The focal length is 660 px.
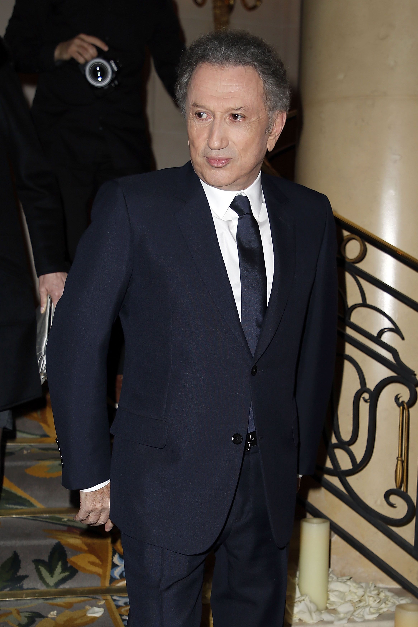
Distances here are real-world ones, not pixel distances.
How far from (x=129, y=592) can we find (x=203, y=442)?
0.35m

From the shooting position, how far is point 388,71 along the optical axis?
7.70 ft

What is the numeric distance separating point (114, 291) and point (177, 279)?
12 cm

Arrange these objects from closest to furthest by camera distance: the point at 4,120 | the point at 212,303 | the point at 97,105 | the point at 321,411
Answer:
the point at 212,303, the point at 321,411, the point at 4,120, the point at 97,105

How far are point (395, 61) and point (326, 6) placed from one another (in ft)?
1.18

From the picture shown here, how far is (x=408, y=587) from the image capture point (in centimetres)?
236

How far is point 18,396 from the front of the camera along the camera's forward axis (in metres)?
2.02

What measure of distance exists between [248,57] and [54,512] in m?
1.88

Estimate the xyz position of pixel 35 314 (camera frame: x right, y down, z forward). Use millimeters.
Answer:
(-543, 3, 2062)

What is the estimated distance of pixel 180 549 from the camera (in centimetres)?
126

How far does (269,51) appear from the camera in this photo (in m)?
1.36

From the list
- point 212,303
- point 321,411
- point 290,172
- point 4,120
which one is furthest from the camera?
point 290,172

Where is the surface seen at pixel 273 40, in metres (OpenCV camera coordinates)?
(0.48, -2.04, 4.92)

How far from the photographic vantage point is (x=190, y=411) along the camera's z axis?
1282 millimetres

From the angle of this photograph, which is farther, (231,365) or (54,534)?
(54,534)

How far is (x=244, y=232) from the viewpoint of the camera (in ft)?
4.45

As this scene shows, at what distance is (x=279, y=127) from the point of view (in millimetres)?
1438

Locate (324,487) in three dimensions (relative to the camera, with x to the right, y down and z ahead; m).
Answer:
(0.44, 0.66, 2.52)

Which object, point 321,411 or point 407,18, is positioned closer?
point 321,411

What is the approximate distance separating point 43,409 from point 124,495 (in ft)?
6.10

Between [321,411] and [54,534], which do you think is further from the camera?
[54,534]

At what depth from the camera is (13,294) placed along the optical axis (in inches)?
78.5

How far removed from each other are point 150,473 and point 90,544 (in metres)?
1.29
